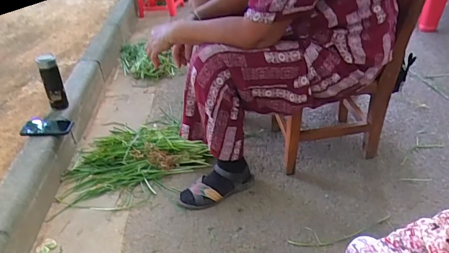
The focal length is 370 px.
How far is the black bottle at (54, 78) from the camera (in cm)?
130.8
